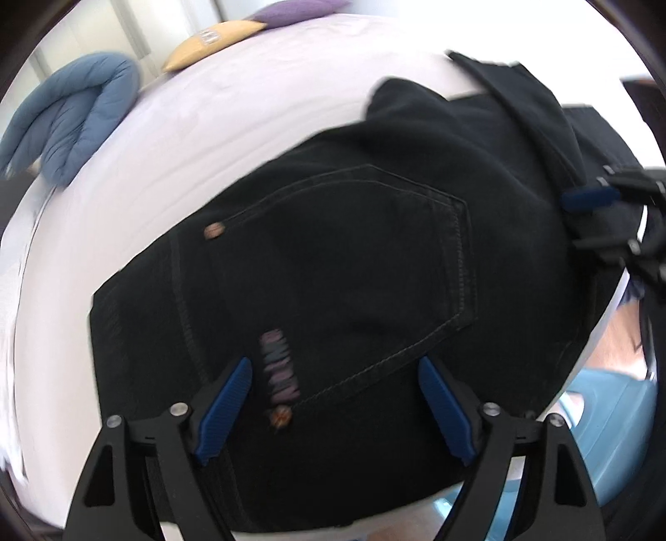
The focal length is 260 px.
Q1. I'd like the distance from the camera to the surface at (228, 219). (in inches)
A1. 6.1 inches

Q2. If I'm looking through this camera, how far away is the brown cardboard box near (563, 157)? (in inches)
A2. This photo doesn't show any brown cardboard box.

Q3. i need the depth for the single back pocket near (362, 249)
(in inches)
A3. 5.4 inches

